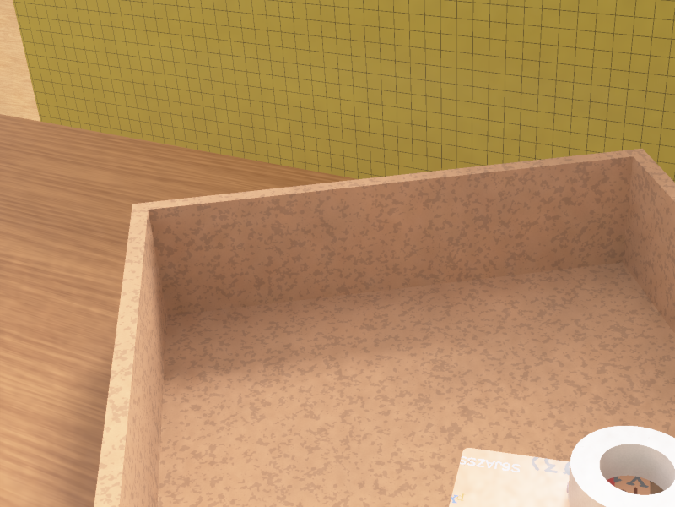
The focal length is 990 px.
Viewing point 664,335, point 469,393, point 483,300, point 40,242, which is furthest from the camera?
point 40,242

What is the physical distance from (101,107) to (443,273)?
26.31 inches

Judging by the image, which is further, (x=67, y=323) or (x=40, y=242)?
(x=40, y=242)

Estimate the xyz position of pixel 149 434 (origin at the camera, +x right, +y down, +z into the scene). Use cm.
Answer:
(-8.7, 8.4, 45.6)

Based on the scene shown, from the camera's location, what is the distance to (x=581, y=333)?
550 millimetres

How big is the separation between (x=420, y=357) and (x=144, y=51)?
65.3 centimetres

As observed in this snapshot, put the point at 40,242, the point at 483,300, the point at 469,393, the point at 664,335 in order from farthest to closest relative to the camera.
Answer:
1. the point at 40,242
2. the point at 483,300
3. the point at 664,335
4. the point at 469,393

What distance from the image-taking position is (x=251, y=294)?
59.0cm

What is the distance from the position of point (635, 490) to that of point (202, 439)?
0.208 meters

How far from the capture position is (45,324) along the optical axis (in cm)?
59.8

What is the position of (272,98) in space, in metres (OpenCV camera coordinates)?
(-0.068, -0.160, 1.020)

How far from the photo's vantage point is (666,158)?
84.8 cm

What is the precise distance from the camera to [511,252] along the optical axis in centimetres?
59.7

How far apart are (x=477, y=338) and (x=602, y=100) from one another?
0.380m

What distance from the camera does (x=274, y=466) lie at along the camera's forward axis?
0.472 m

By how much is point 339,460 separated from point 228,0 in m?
0.634

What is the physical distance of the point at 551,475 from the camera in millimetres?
454

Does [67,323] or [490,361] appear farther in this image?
[67,323]

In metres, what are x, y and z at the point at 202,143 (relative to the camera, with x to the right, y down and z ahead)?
(-0.150, -0.123, 1.096)

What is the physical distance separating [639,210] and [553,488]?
0.652ft

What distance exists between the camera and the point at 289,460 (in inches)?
18.68

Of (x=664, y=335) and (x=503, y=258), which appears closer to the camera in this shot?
(x=664, y=335)

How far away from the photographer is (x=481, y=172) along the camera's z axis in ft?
1.865
